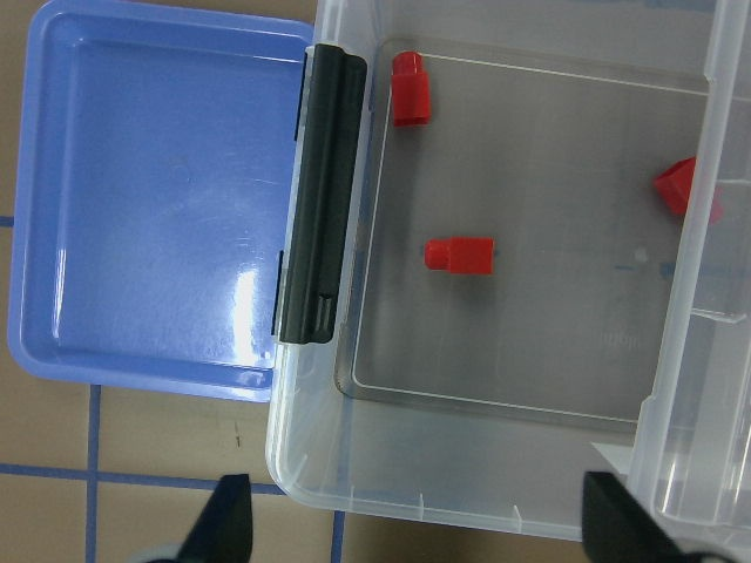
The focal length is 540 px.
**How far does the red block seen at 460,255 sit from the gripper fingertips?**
317 mm.

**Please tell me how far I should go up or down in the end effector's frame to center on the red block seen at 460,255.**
50 mm up.

